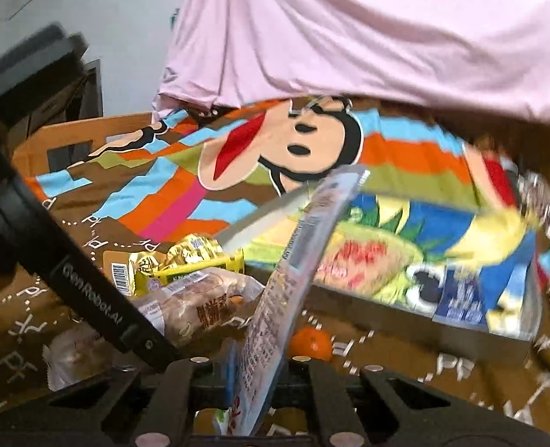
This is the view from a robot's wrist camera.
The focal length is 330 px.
Operator: How far is the brown cloth near [468, 386] from me, looking through this camera? No need to be exact.
Robot: 186 millimeters
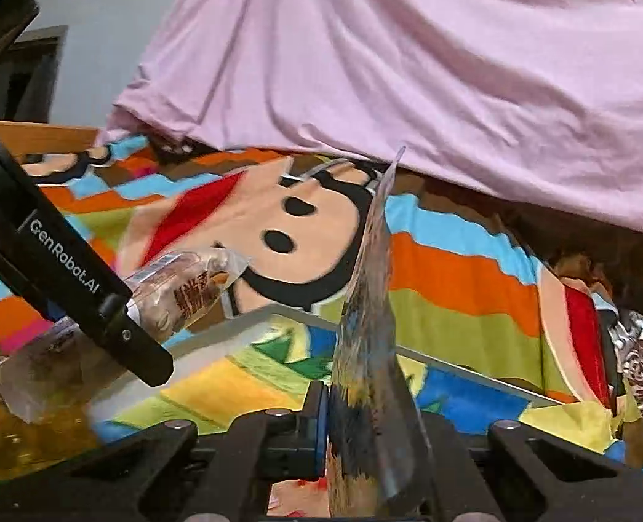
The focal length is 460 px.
Operator: How far is the nut bar near [181, 289] from me, looking through this camera? No need to be exact.
Robot: 231 millimeters
